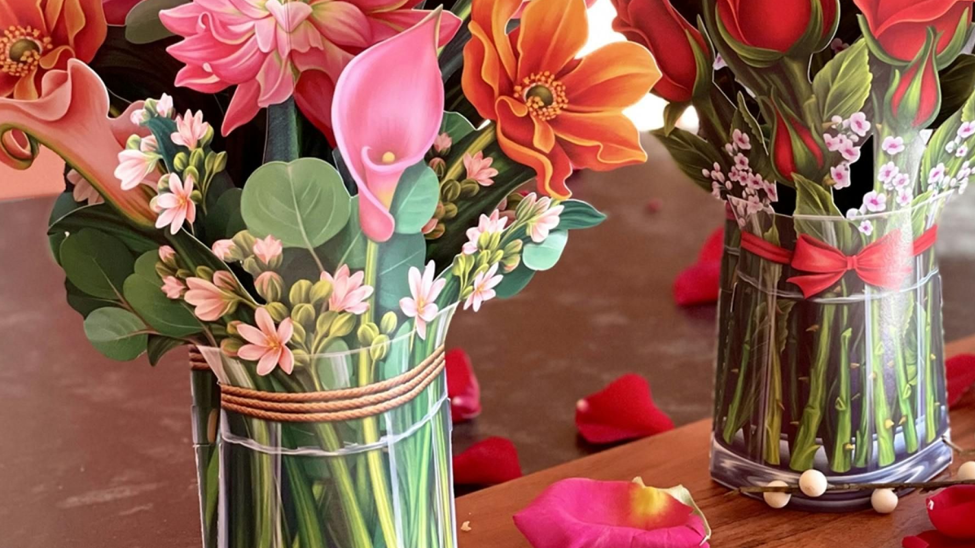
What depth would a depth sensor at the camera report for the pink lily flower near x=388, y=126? around 70.7 centimetres
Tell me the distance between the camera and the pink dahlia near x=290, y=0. around 70.9 centimetres
